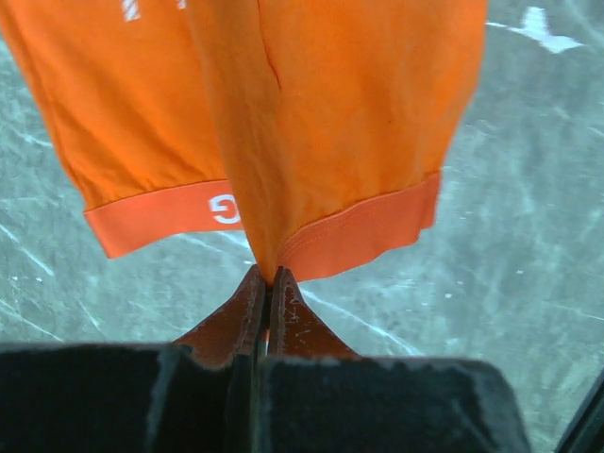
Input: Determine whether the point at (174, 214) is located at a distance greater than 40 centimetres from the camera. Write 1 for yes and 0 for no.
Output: 0
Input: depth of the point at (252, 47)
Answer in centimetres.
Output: 19.5 centimetres
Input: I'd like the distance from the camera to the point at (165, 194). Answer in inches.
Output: 8.8 inches
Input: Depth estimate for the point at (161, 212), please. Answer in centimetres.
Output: 22.7 centimetres
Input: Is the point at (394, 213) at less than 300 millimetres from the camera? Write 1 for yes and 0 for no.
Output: 1
